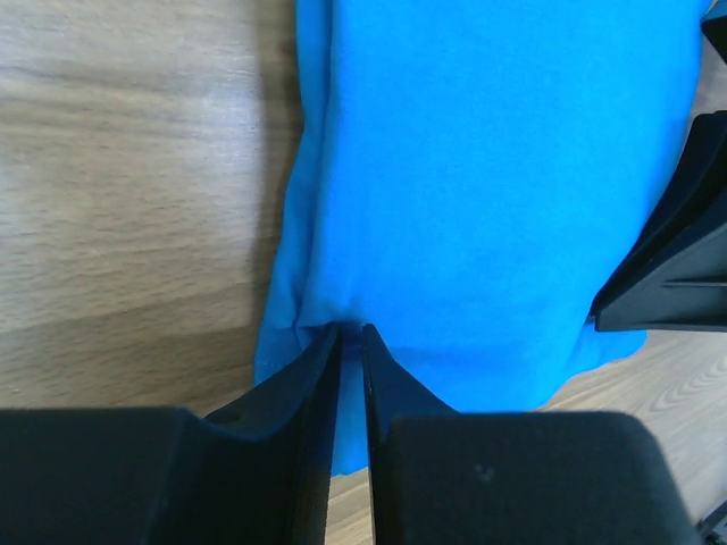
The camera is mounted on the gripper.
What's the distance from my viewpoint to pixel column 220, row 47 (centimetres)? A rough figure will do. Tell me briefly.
Pixel column 220, row 47 is at a depth of 12 cm.
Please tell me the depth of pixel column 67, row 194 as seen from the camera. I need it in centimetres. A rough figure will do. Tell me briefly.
The depth of pixel column 67, row 194 is 11 cm.
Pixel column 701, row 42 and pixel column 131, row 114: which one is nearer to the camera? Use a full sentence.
Looking at pixel column 701, row 42 and pixel column 131, row 114, what sits nearer the lens is pixel column 131, row 114.
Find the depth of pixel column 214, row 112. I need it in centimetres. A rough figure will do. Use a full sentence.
Measured from the camera, pixel column 214, row 112 is 12 cm away.
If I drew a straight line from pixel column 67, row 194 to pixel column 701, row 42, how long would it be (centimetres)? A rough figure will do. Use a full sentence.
From pixel column 67, row 194 to pixel column 701, row 42 it is 29 cm.
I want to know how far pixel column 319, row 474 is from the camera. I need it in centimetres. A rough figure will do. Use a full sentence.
Pixel column 319, row 474 has a depth from the camera of 10 cm.
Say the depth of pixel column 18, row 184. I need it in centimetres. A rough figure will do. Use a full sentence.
In this image, the depth of pixel column 18, row 184 is roughly 10 cm.
